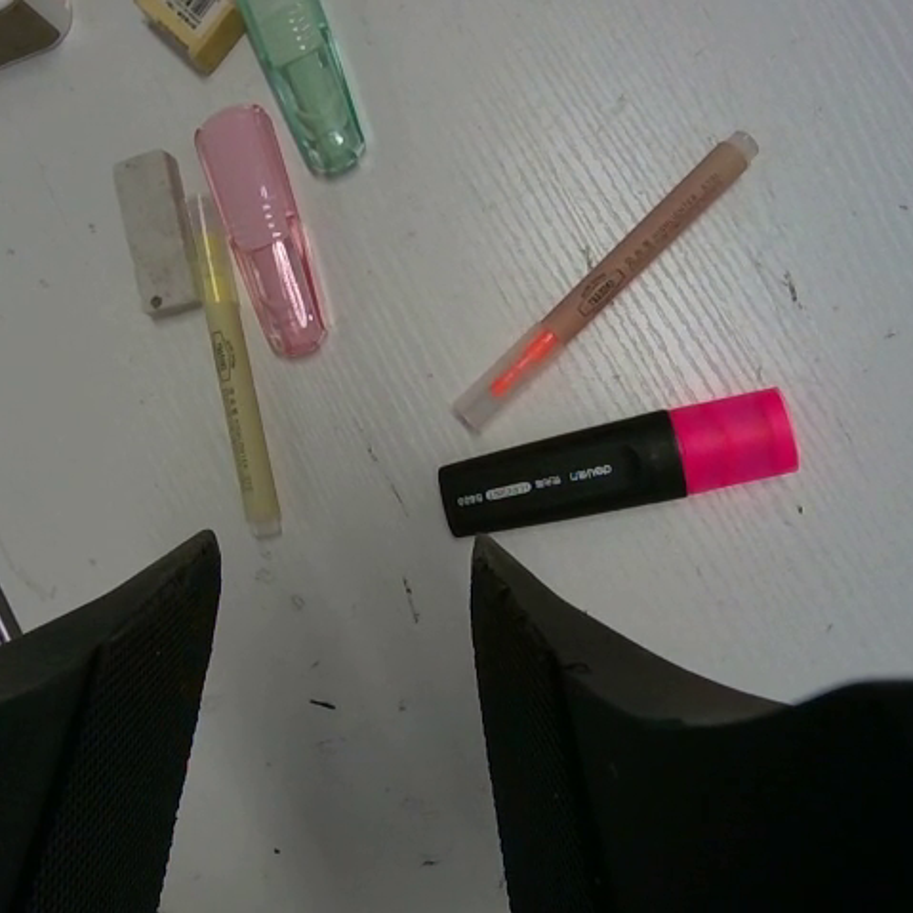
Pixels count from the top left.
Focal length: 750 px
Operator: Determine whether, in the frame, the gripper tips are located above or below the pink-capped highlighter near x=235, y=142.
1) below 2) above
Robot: 1
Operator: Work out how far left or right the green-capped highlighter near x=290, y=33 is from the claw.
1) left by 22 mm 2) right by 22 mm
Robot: 1
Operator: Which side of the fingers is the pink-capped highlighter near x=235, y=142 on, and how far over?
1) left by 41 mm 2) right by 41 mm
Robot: 1
